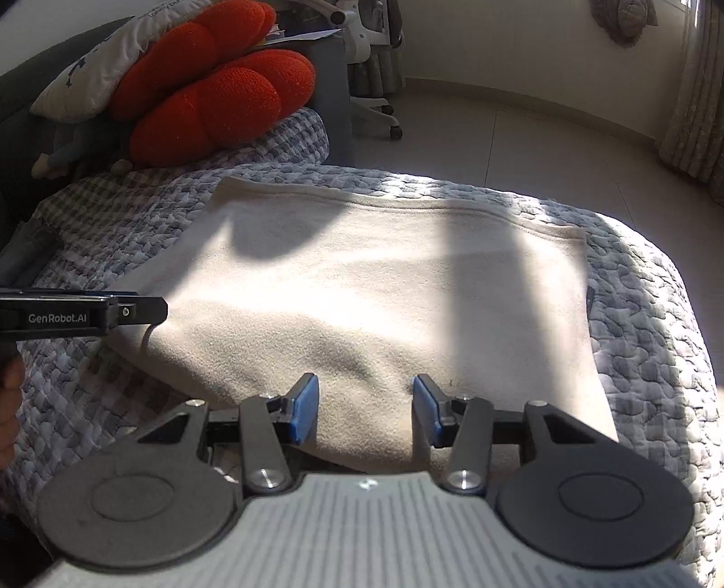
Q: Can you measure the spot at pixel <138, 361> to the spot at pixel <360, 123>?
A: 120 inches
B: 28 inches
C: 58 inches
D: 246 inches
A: C
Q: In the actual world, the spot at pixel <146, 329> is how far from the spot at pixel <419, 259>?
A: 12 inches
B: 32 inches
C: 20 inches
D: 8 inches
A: D
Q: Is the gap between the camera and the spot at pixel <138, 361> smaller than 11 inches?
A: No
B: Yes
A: B
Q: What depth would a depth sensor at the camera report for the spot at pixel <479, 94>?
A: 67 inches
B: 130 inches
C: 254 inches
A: A
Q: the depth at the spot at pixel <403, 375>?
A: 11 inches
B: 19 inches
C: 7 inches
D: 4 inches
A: C
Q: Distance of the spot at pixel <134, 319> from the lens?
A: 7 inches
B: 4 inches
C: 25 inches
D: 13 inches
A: A
